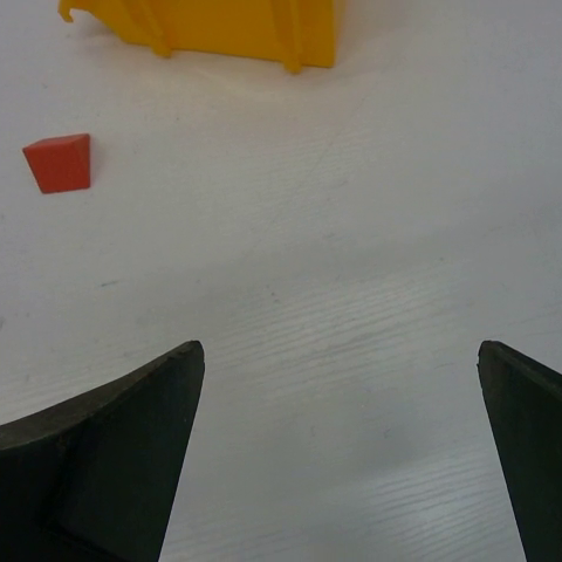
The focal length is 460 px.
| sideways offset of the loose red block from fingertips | 0.172 metres left |
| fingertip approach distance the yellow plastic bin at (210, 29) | 0.226 metres |
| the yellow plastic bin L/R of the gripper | left |
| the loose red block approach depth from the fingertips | 0.150 metres |
